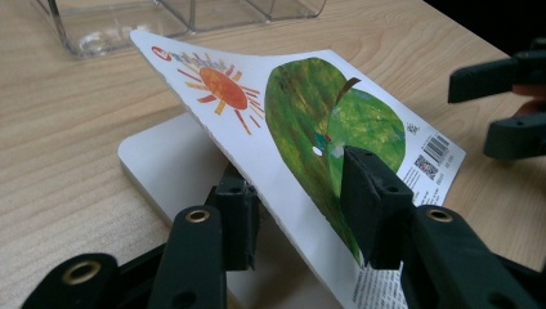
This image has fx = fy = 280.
Give the pixel coordinates of the cover. column 303, row 129
How far into the scene is the spot at pixel column 144, row 250, counting from the camera? (in cm) Just the number. 11.2
